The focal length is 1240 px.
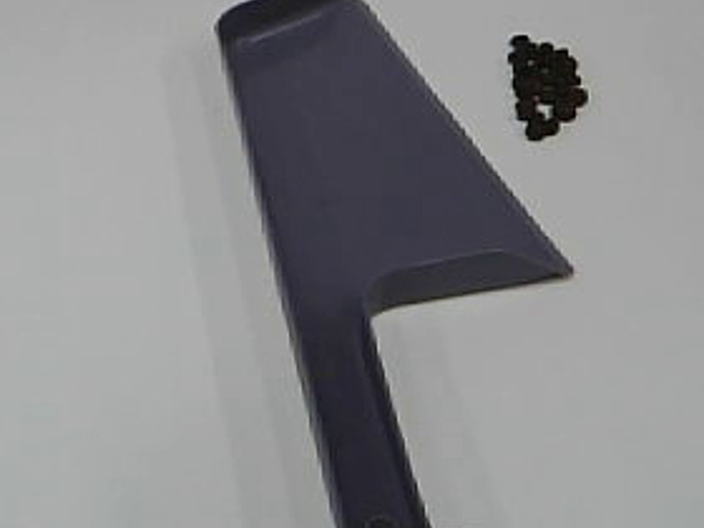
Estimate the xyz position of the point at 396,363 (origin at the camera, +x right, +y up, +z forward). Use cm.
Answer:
(1.6, -3.7, 47.0)

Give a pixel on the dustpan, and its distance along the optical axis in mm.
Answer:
[373,207], 530 mm

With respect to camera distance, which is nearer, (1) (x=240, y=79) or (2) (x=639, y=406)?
(2) (x=639, y=406)

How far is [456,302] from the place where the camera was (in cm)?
49.3

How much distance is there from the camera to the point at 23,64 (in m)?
0.61

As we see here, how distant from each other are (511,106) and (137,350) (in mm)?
215

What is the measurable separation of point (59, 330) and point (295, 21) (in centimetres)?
21.9

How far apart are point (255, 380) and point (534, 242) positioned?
131 mm

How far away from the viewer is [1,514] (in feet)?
1.38

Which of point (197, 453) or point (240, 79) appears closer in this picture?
point (197, 453)

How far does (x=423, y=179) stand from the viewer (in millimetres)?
541

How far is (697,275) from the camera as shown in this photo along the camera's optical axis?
50.2cm

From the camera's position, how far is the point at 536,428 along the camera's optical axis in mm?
448

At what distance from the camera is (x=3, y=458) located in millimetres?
438

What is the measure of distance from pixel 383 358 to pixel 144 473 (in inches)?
4.00

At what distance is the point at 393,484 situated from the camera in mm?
427

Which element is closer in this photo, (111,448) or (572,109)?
(111,448)

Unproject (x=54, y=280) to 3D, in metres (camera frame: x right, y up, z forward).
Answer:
(-0.123, -0.007, 0.503)
